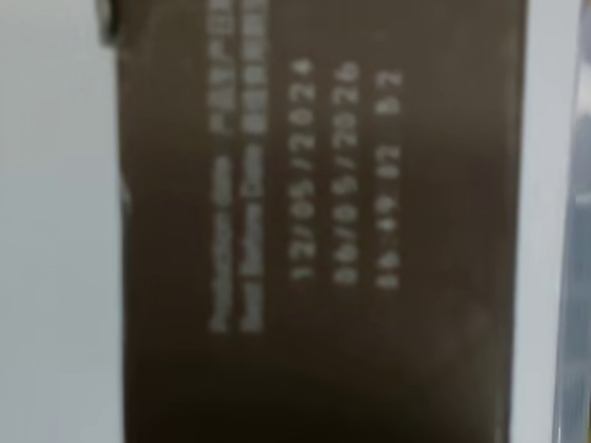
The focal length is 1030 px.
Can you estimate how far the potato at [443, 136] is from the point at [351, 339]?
There isn't a potato in this view.

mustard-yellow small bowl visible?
No.

